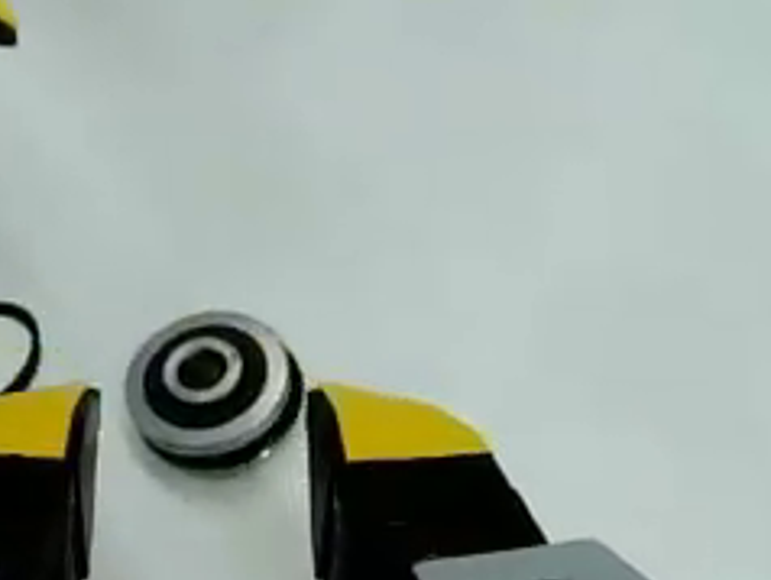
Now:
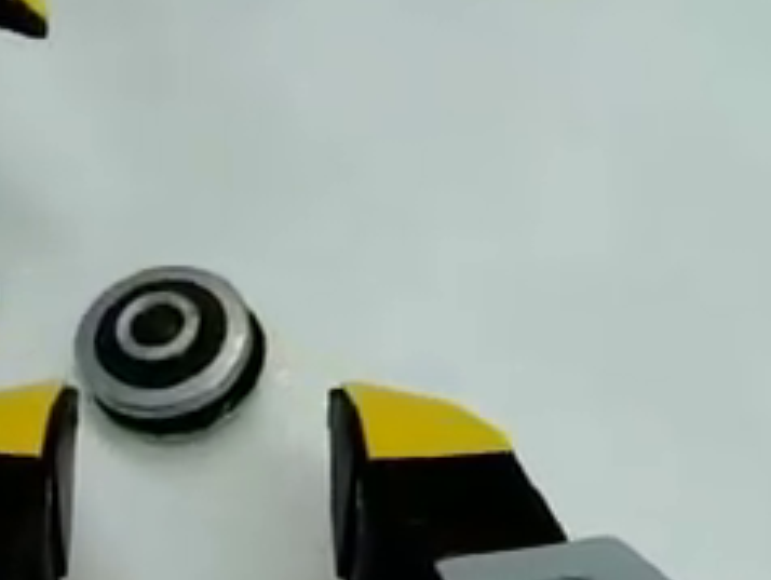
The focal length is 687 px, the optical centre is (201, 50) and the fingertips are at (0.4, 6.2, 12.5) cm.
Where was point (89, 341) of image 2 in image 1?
[137, 384]
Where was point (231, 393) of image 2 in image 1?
[271, 432]
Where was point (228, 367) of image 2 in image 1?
[269, 408]
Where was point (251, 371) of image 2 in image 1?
[290, 410]
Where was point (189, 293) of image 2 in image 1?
[231, 338]
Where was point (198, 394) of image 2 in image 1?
[241, 433]
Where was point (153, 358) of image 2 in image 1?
[199, 400]
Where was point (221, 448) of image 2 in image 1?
[262, 484]
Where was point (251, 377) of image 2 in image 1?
[290, 416]
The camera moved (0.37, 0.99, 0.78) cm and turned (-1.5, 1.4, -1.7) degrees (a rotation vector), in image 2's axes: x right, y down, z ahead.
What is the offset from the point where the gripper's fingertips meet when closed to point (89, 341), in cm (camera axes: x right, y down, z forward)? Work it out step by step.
Same point in image 1: (137, 384)
Lens distortion: too large to triangulate
Estimated depth ≈ 14.9 cm
Right of the camera ≈ -2.6 cm
Down from the camera ≈ 6.8 cm
Offset = (right, down, depth) − fingertips = (-2.6, 6.8, 14.9) − (0.4, 6.2, 12.5) = (-3.0, 0.6, 2.4) cm
If I closed now, would that point be between the fingertips? no
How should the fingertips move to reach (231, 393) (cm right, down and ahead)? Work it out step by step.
Same point in image 1: (271, 432)
Lens distortion: too large to triangulate
Estimated depth ≈ 13.8 cm
Right of the camera ≈ 0.7 cm
Down from the camera ≈ 7.6 cm
Offset = (right, down, depth) − fingertips = (0.7, 7.6, 13.8) − (0.4, 6.2, 12.5) = (0.3, 1.4, 1.3) cm
If I closed now, would that point be between the fingertips? maybe
